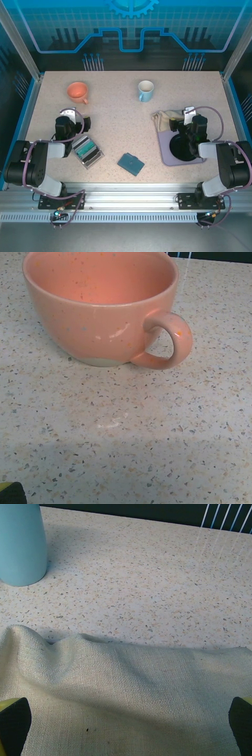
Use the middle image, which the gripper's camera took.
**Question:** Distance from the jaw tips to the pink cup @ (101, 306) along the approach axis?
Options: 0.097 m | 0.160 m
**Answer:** 0.097 m

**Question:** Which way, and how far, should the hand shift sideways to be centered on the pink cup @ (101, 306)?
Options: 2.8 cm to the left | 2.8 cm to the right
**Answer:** 2.8 cm to the left

